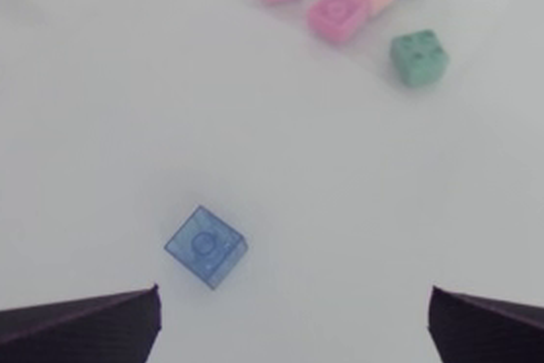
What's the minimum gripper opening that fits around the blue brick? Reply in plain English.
Probably around 0.035 m.
